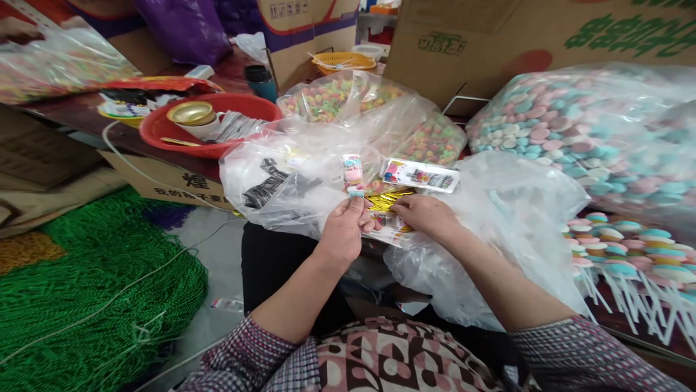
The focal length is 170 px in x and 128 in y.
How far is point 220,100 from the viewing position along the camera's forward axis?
45.6 centimetres

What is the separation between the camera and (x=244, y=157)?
0.957ft

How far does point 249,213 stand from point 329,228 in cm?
16.3

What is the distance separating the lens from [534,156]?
35.8 centimetres

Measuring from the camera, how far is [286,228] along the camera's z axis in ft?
0.87

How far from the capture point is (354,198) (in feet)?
0.83

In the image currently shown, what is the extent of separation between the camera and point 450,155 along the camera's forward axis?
400 mm

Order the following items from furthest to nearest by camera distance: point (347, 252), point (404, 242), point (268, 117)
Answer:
point (268, 117)
point (404, 242)
point (347, 252)

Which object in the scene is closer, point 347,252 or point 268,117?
point 347,252

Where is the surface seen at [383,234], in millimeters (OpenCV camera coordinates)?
(72, 97, 324)

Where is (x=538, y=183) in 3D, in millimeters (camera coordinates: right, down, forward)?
(282, -24, 248)

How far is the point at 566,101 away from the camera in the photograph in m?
0.31

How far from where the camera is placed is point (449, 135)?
42.4cm

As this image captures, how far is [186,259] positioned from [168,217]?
35.8cm

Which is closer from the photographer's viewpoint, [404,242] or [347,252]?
[347,252]

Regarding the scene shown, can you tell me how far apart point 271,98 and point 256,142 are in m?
0.32

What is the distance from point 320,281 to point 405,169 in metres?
0.29

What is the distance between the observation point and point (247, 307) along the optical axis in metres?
0.27

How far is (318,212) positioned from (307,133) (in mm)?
227

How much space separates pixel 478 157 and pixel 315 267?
0.39 metres

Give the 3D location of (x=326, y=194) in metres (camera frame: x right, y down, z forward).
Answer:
(-0.034, -0.004, 0.294)

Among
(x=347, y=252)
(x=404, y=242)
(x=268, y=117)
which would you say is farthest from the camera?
(x=268, y=117)
